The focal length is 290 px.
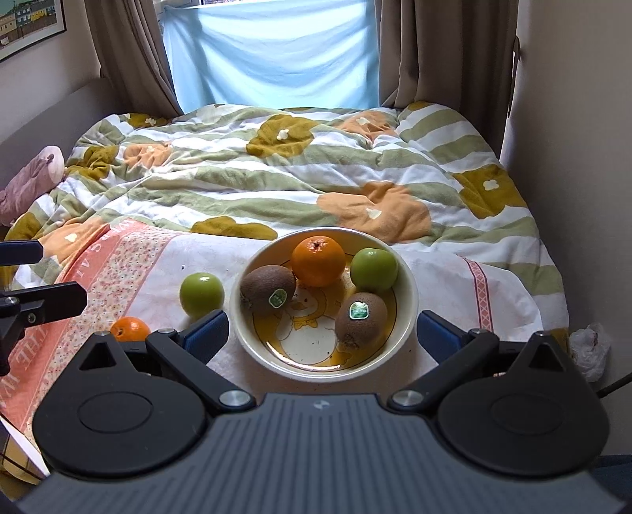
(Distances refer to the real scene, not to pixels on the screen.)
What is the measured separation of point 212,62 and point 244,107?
1.756 feet

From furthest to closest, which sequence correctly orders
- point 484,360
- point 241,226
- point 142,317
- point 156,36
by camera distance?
1. point 156,36
2. point 241,226
3. point 142,317
4. point 484,360

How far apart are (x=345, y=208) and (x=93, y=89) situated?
63.11 inches

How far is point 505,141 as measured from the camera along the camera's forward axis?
1130mm

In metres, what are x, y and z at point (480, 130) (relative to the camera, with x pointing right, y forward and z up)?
(0.767, 1.179, 0.534)

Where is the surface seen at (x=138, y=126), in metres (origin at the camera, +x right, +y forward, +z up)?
(-0.945, 1.239, 0.607)

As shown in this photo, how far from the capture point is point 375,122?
108.4cm

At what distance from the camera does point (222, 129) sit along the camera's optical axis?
1125 mm

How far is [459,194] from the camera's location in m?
0.75

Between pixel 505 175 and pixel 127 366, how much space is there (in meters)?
0.99

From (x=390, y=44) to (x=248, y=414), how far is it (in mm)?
1295

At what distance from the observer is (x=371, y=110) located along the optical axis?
3.819ft

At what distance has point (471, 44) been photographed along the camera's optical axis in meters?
0.91

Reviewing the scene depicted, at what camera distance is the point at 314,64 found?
1.30 m

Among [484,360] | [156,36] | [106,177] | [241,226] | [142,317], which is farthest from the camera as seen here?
[156,36]

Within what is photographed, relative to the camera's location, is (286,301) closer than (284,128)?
Yes

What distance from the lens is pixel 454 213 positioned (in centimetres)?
69.3

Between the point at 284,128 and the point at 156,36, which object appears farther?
the point at 156,36

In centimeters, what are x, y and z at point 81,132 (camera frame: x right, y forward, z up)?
(-122.9, 107.0, 57.2)

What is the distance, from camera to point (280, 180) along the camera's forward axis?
843mm

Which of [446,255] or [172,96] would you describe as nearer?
[446,255]

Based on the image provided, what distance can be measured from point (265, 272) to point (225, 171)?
666 mm

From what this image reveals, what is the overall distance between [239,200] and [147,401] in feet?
2.60
